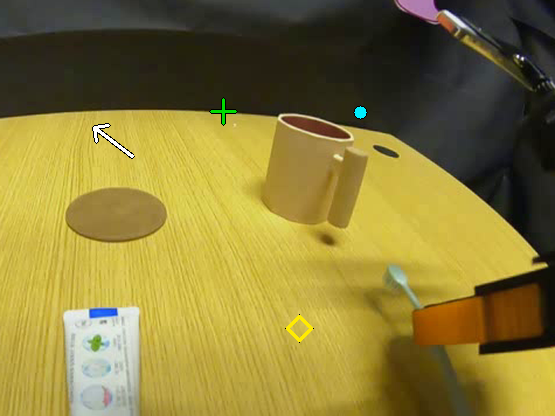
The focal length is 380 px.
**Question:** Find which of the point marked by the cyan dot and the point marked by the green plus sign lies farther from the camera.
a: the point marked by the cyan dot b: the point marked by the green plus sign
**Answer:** a

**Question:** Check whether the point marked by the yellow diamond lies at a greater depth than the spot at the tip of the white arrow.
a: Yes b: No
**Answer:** b

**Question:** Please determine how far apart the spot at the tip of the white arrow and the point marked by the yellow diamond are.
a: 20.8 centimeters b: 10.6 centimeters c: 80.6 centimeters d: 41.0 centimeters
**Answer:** d

